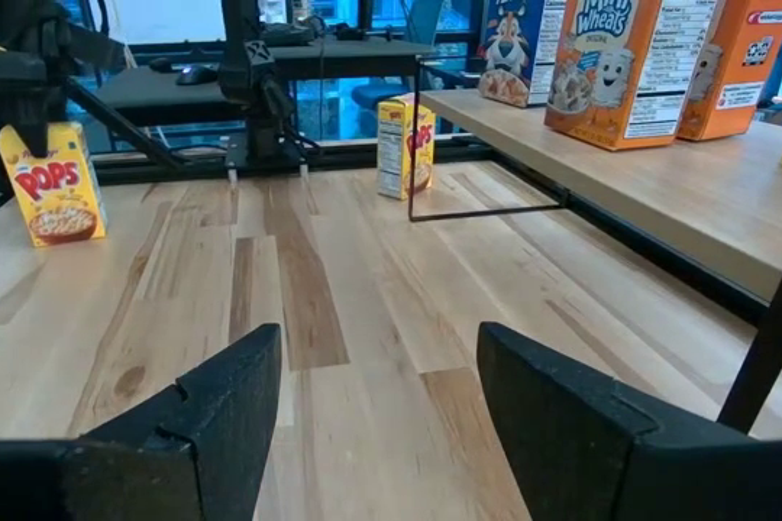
> Measure how far the blue cereal box located at (523, 70) sits above or below the gripper's centerline in the wrist view.
2.7 inches up in the wrist view.
> How far does the arm still need to advance before the fingertips are even with the orange box located at (745, 38)?
Roughly 7.7 inches ahead of the tips.
> what's the forward distance to the blue cereal box located at (523, 70) from the fingertips along the gripper's axis
12.8 inches more.
> how far is the orange box located at (745, 38) off the gripper centerline, left or right?
Probably 8.6 inches to the right.
